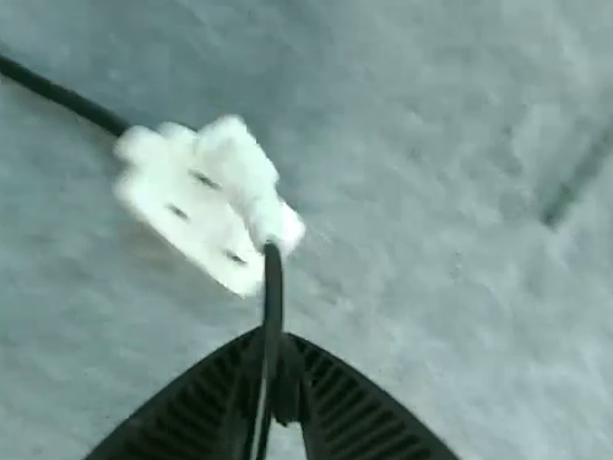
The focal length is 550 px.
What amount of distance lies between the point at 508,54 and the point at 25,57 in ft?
0.49

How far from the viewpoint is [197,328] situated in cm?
18.1

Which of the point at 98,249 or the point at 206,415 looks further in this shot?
the point at 98,249

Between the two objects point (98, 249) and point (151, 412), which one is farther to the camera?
point (98, 249)

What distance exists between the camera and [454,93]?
17.6 cm

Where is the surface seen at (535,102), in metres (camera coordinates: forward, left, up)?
(0.178, -0.073, 0.041)

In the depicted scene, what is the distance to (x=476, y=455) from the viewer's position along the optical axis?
0.619 ft

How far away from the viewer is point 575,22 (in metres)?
0.18

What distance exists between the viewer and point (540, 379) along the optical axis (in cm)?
18.6

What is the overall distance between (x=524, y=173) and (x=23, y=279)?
16.4cm

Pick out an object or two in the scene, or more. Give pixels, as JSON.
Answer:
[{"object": "black cord", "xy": [272, 303]}]

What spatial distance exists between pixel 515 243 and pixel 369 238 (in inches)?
1.91

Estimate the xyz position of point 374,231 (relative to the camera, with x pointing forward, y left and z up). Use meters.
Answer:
(0.179, -0.022, 0.000)

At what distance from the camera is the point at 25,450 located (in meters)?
0.18

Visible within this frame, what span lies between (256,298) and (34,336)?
2.82 inches

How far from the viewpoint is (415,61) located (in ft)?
0.57

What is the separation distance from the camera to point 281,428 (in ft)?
0.60

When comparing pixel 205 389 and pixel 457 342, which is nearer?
pixel 205 389
